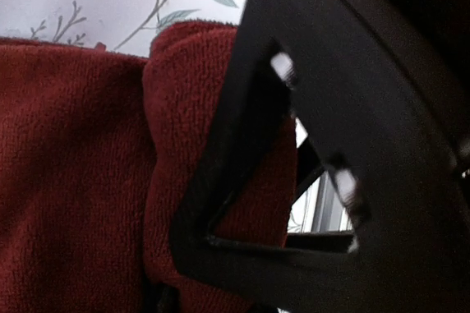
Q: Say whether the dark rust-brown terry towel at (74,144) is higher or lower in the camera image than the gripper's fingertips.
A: Higher
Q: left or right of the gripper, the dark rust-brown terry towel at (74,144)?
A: Left
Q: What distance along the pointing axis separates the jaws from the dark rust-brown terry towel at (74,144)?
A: Around 17 mm
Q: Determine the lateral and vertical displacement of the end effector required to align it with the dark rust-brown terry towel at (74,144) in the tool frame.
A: 45 mm to the left, then 50 mm up
